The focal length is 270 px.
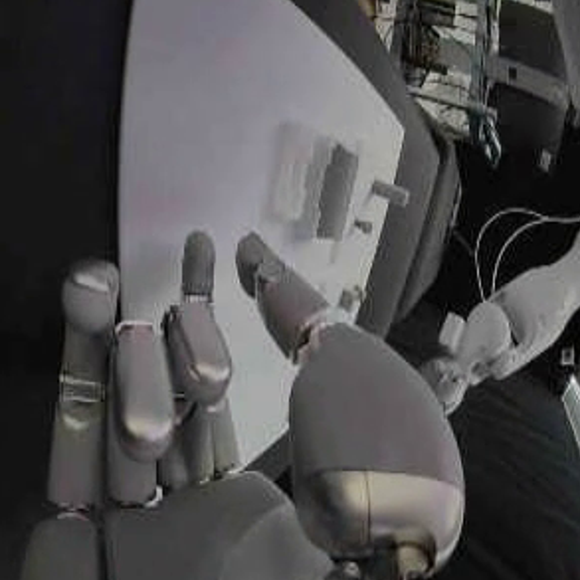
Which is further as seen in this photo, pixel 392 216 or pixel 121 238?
pixel 392 216

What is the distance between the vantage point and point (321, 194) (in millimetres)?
219

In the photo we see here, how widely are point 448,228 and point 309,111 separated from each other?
1.70 metres

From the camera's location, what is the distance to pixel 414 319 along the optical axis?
2.05 m

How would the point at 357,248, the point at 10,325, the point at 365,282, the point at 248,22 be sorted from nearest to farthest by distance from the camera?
1. the point at 10,325
2. the point at 248,22
3. the point at 357,248
4. the point at 365,282

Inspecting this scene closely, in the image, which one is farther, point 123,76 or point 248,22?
point 248,22

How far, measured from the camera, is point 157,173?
11.5cm

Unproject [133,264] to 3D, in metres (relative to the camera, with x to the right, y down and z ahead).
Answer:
(-0.078, -0.012, 0.120)

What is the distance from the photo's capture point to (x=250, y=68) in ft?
0.45

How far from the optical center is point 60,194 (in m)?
0.08

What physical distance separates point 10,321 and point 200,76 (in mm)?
133

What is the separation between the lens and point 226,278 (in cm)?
17.8

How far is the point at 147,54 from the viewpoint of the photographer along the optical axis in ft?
0.30

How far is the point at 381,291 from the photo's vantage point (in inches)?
22.40

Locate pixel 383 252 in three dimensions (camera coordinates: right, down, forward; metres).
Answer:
(0.168, -0.055, 0.473)

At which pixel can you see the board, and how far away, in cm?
(228, 105), 13.4 cm

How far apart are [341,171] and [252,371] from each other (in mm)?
162

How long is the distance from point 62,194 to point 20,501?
16.2 centimetres
